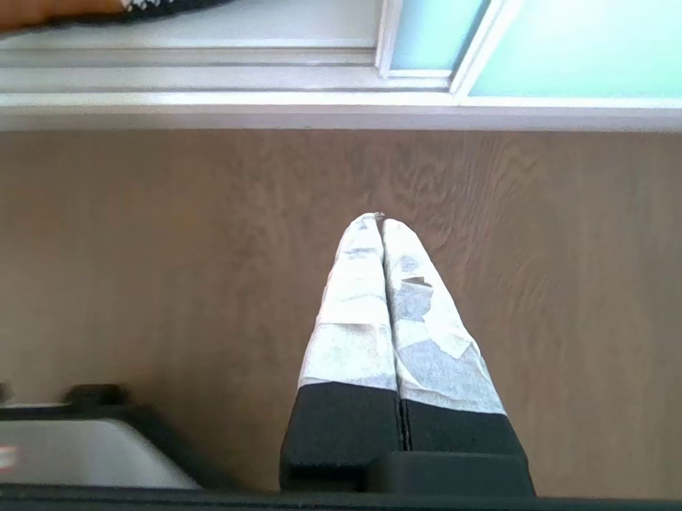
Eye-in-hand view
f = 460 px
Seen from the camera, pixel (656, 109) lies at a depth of 71.5 cm.
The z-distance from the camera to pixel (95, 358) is 70.6 cm.
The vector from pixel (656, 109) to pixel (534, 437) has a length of 54.4 cm.
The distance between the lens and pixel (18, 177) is 73.9 cm.
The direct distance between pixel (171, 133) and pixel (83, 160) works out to 15.0 cm.
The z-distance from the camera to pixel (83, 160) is 74.6 cm.
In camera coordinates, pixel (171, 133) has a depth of 75.5 cm.
